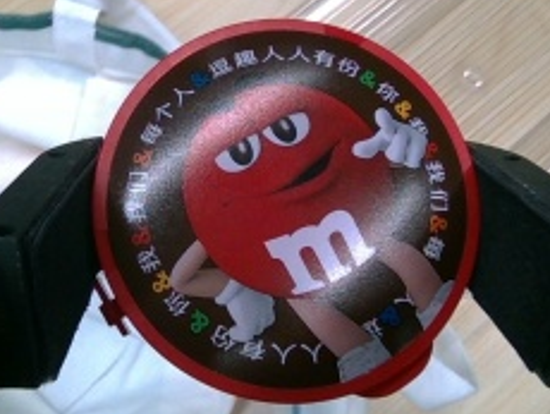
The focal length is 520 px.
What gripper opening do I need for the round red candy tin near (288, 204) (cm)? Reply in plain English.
Measured across, the round red candy tin near (288, 204) comes to 6.5 cm.
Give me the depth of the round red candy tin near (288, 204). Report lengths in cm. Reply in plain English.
Along the camera's viewing axis, the round red candy tin near (288, 204) is 8.6 cm out.
